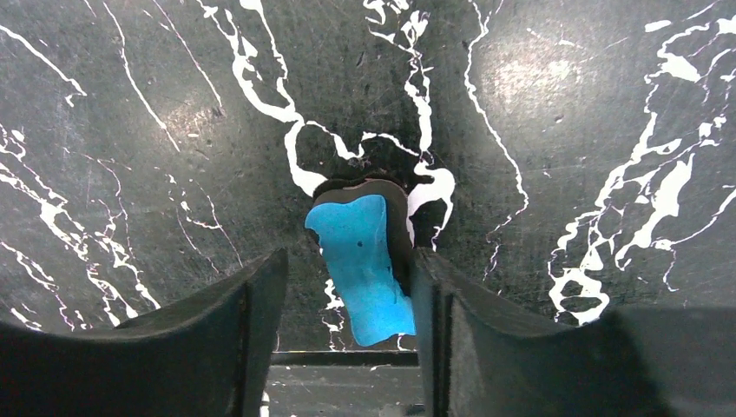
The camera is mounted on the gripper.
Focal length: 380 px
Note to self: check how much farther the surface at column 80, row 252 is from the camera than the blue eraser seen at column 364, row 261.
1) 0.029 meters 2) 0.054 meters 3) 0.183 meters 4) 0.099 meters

2

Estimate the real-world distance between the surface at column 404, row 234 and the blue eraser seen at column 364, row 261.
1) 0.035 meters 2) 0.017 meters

2

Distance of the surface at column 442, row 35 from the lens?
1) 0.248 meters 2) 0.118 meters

2

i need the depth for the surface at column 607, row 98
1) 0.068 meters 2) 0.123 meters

2

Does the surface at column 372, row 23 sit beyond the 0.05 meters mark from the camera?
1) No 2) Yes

2

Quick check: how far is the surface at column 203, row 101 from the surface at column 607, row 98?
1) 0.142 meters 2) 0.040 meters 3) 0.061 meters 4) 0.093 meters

1

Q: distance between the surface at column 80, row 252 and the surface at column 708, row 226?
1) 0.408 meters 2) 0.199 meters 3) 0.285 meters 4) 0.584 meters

3

